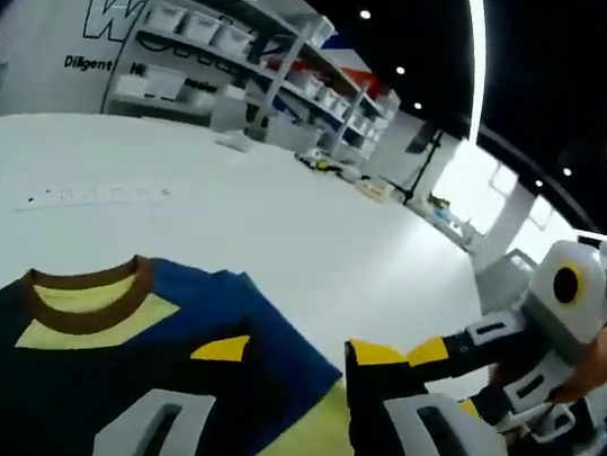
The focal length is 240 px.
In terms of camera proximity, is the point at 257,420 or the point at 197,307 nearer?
the point at 257,420

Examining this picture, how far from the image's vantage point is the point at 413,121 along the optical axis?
4969mm

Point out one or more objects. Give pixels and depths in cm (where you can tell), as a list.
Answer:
- brown collar (85, 297)
- white table (276, 224): 42.0 cm
- garment (107, 337)

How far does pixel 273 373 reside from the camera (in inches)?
6.64

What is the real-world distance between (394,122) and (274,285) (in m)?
5.971

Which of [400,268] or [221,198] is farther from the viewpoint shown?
[400,268]

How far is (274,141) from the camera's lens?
4.324ft

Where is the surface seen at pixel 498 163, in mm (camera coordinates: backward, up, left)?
(-3991, 1514, -4472)

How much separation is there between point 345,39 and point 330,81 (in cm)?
89.8

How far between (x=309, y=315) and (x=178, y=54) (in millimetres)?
2645

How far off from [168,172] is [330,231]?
14.09 inches

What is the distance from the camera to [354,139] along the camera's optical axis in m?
4.477

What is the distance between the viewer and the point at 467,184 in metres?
4.493

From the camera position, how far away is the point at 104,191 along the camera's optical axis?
0.251 meters

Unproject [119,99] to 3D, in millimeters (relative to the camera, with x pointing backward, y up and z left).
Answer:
(-1171, 956, 1343)

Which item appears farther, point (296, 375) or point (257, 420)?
point (296, 375)

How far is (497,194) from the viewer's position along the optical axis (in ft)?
13.250

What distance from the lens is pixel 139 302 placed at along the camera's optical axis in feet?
0.526
